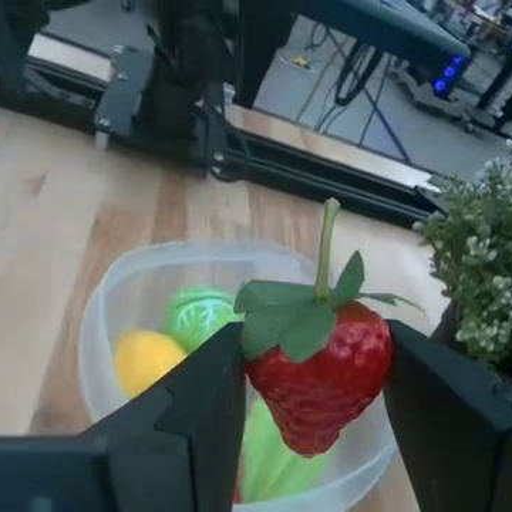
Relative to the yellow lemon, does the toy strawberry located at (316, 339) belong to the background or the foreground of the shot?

the foreground

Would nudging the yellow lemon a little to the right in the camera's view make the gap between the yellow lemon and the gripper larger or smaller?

smaller

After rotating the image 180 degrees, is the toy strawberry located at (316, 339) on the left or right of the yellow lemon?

left

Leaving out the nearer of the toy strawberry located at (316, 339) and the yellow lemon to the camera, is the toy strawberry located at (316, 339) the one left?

no

